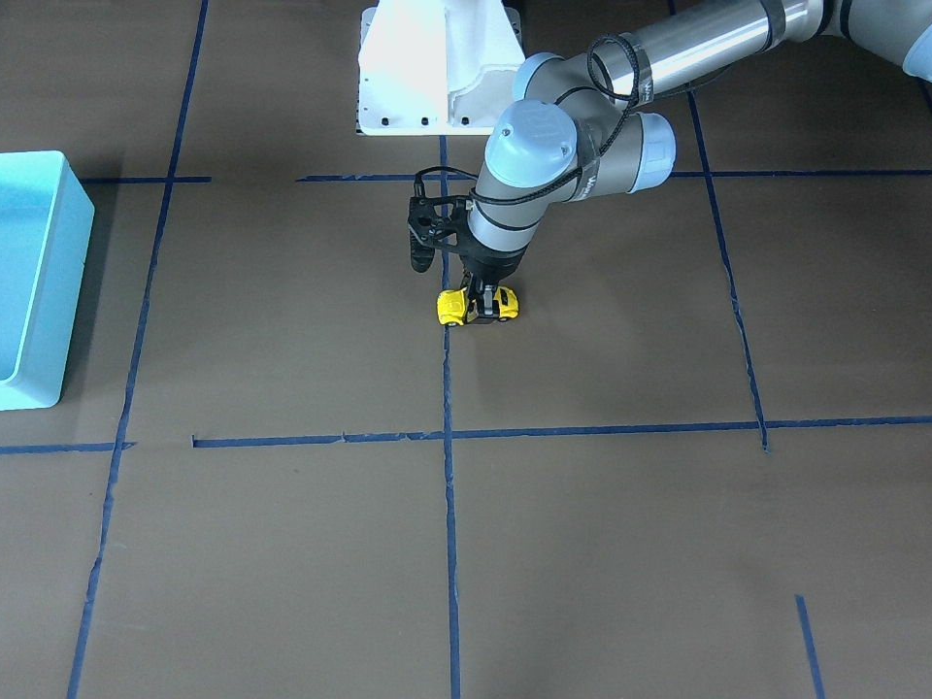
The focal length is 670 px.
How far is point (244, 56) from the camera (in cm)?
107.3
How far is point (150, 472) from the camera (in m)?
0.798
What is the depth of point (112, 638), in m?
0.726
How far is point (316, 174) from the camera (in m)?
0.987
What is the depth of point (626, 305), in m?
0.919
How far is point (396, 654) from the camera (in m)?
0.728
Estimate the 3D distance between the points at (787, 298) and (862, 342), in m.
0.114
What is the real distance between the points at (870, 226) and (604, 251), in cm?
40.8
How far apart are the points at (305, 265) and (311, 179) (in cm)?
14.6
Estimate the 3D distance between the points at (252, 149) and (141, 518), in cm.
54.9
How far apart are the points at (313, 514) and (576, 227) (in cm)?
53.0
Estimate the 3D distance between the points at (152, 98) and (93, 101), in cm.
8.7
